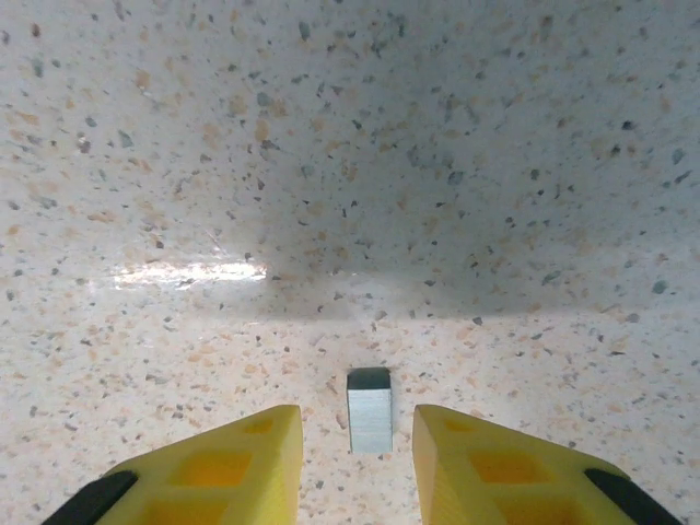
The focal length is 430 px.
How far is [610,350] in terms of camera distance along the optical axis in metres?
0.118

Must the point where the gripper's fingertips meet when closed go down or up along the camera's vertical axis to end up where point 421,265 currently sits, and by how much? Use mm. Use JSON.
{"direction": "up", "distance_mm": 35}

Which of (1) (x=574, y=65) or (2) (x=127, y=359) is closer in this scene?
(1) (x=574, y=65)

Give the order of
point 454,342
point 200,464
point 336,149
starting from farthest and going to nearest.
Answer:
point 454,342 → point 336,149 → point 200,464

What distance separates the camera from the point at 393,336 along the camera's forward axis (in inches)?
4.60

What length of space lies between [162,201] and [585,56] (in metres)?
0.098

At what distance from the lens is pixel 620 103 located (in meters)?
0.090

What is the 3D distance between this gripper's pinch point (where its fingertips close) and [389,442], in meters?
0.040

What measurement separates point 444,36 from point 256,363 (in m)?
0.094

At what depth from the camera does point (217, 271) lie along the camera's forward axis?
109mm

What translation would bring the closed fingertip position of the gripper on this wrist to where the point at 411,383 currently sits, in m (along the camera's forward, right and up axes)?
(0.031, 0.016, 0.001)

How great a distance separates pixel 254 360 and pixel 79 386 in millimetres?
55

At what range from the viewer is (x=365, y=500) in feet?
0.483

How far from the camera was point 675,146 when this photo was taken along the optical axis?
9.3 cm

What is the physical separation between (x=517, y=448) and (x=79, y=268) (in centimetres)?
10.9

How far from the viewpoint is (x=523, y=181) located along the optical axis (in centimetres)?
9.7

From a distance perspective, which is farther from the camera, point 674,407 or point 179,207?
point 674,407

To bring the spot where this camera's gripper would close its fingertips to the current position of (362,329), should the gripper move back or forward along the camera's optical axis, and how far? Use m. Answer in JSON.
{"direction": "forward", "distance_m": 0.023}

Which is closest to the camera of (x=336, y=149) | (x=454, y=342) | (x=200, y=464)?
(x=200, y=464)

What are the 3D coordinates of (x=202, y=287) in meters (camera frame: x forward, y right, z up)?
(0.111, -0.039, -0.005)

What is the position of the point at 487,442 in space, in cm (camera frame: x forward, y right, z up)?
(7.1, 2.3, -2.9)

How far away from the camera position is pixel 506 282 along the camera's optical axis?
109mm

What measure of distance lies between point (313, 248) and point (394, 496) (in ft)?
0.312

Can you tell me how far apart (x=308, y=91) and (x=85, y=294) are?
0.079 metres

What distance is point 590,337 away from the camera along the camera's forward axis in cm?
11.6

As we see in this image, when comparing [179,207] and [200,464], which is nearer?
[200,464]

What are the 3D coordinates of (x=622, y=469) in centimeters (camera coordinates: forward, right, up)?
(13.8, 8.9, -6.6)
